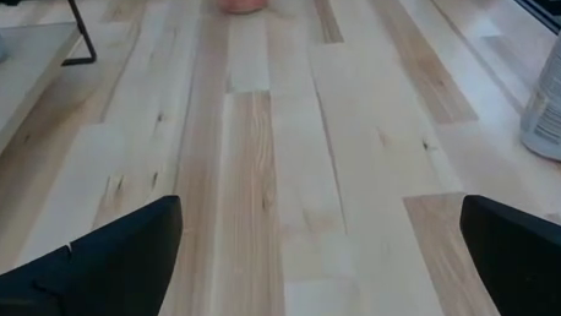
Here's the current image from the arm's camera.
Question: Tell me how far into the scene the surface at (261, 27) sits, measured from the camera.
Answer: 463 mm

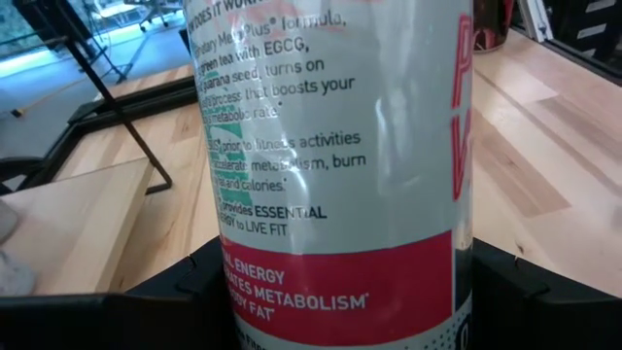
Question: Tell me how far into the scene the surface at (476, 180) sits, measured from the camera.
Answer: 281 mm

